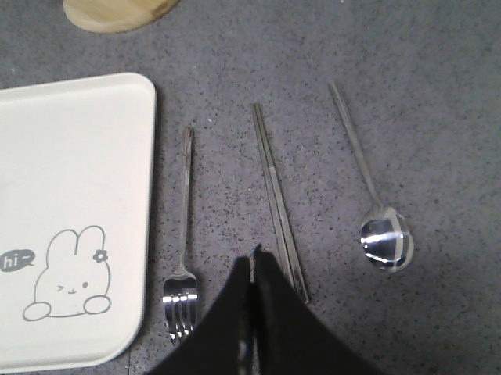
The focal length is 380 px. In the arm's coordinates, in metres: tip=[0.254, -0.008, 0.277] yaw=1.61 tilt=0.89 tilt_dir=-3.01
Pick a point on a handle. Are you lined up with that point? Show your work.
Handle: at (341, 105)
Where the gripper would land, going straight down: (288, 349)
Error right in the picture: about 0.061 m
Error up in the picture: about 0.197 m
Picture right, in the arm's axes = (cos(yaw), sin(yaw)) = (cos(1.61), sin(1.61)) = (-0.039, 0.999)
Picture up, in the arm's axes = (-sin(yaw), cos(yaw)) = (-0.999, -0.039)
Move = error right * picture right + error up * picture up = 0.061 * (-0.039, 0.999) + 0.197 * (-0.999, -0.039) = (-0.199, 0.053) m
Goal = tip + move = (0.254, -0.008) + (-0.199, 0.053) = (0.055, 0.045) m
Distance to move = sqrt((-0.199)^2 + 0.053^2) = 0.206 m
Lined up (within 0.02 m)? 0.206 >= 0.02, so no
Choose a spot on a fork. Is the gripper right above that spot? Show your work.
Fork: at (180, 298)
Where the gripper would land, going straight down: (288, 349)
Error right in the picture: about -0.073 m
Error up in the picture: about 0.033 m
Picture right, in the arm's axes = (cos(yaw), sin(yaw)) = (cos(1.61), sin(1.61)) = (-0.039, 0.999)
Picture up, in the arm's axes = (-sin(yaw), cos(yaw)) = (-0.999, -0.039)
Move = error right * picture right + error up * picture up = -0.073 * (-0.039, 0.999) + 0.033 * (-0.999, -0.039) = (-0.030, -0.074) m
Goal = tip + move = (0.254, -0.008) + (-0.030, -0.074) = (0.224, -0.082) m
Distance to move = sqrt((-0.030)^2 + (-0.074)^2) = 0.080 m
Lined up (within 0.02 m)? 0.080 >= 0.02, so no
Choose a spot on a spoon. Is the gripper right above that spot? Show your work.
Spoon: at (387, 240)
Where the gripper would land, going straight down: (288, 349)
Error right in the picture: about 0.077 m
Error up in the picture: about 0.072 m
Picture right, in the arm's axes = (cos(yaw), sin(yaw)) = (cos(1.61), sin(1.61)) = (-0.039, 0.999)
Picture up, in the arm's axes = (-sin(yaw), cos(yaw)) = (-0.999, -0.039)
Move = error right * picture right + error up * picture up = 0.077 * (-0.039, 0.999) + 0.072 * (-0.999, -0.039) = (-0.075, 0.074) m
Goal = tip + move = (0.254, -0.008) + (-0.075, 0.074) = (0.179, 0.066) m
Distance to move = sqrt((-0.075)^2 + 0.074^2) = 0.105 m
Lined up (within 0.02 m)? 0.105 >= 0.02, so no
